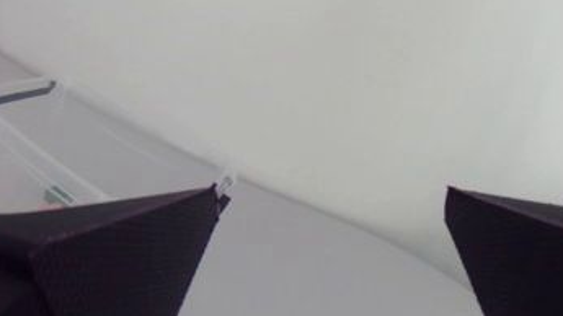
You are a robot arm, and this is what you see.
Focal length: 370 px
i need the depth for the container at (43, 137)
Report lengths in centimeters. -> 59.2 centimeters
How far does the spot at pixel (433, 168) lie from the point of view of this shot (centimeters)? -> 76.6 centimeters
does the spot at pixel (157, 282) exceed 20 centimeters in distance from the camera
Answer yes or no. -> no
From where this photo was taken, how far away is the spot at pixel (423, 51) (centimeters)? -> 68.2 centimeters
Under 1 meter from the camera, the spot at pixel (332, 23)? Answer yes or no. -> yes
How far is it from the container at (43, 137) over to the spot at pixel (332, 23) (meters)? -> 0.601 meters
